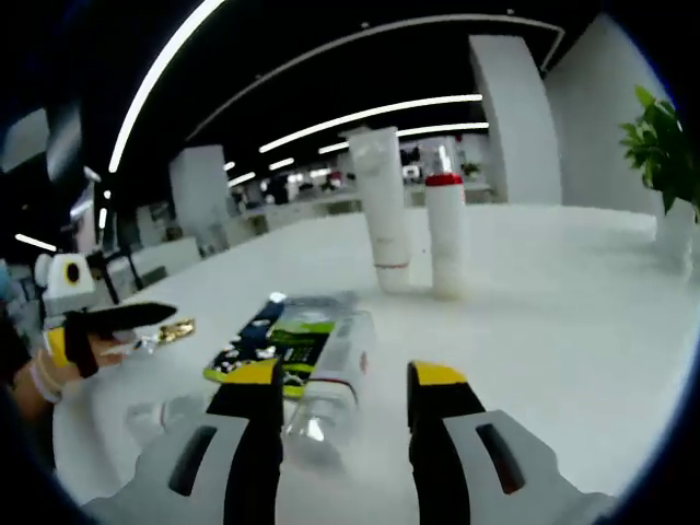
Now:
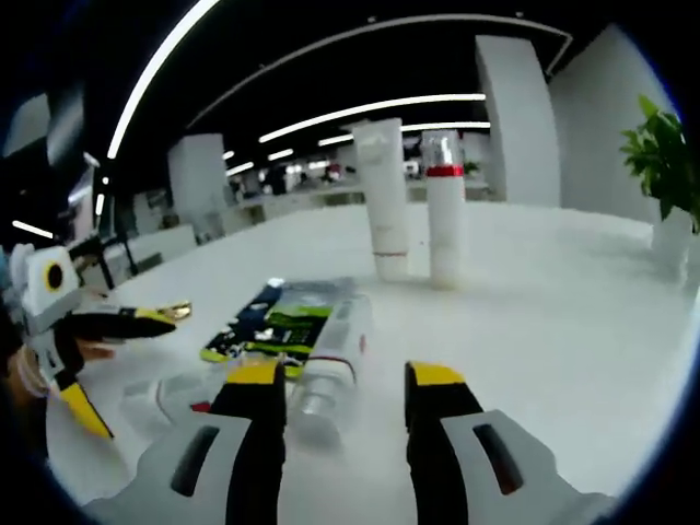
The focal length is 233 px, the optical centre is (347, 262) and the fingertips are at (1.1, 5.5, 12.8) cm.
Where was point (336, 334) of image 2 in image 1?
[337, 353]
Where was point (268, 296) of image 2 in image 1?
[270, 313]
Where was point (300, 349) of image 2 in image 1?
[301, 368]
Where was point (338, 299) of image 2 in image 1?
[339, 316]
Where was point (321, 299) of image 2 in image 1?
[322, 314]
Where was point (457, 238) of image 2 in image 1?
[459, 247]
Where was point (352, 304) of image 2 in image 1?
[353, 321]
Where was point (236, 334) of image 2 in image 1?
[239, 352]
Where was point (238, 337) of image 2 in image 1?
[241, 355]
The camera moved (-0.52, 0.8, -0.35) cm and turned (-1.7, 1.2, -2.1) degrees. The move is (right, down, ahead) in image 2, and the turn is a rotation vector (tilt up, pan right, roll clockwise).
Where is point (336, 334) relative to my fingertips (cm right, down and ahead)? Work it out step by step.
In image 1: (337, 353)
Lens distortion: too large to triangulate
Estimated depth ≈ 15.2 cm
Right of the camera ≈ -0.7 cm
Down from the camera ≈ 4.9 cm
Offset = (right, down, depth) - fingertips = (-0.7, 4.9, 15.2) - (1.1, 5.5, 12.8) = (-1.8, -0.6, 2.4) cm
Between the fingers? no
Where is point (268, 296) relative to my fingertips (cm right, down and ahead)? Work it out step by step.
In image 1: (270, 313)
Lens distortion: small
With the camera's turn undone = (270, 313) rotated by (1.7, -1.2, 2.1) degrees = (263, 303)
Disparity in y = 303 - 296 = 7 px, too small to triangulate
Estimated depth ≈ 27.7 cm
Right of the camera ≈ -9.8 cm
Down from the camera ≈ 4.3 cm
Offset = (right, down, depth) - fingertips = (-9.8, 4.3, 27.7) - (1.1, 5.5, 12.8) = (-10.9, -1.2, 14.9) cm
Between the fingers? no
